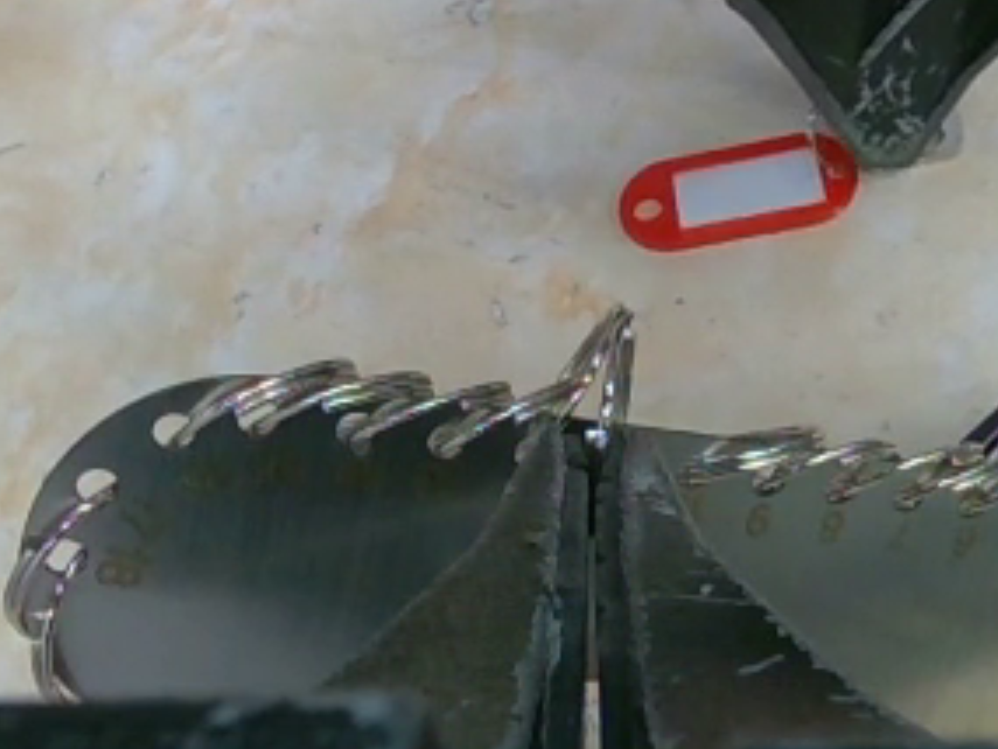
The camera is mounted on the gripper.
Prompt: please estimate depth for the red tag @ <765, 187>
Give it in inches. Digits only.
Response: 11.0

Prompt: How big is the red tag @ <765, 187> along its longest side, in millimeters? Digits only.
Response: 48

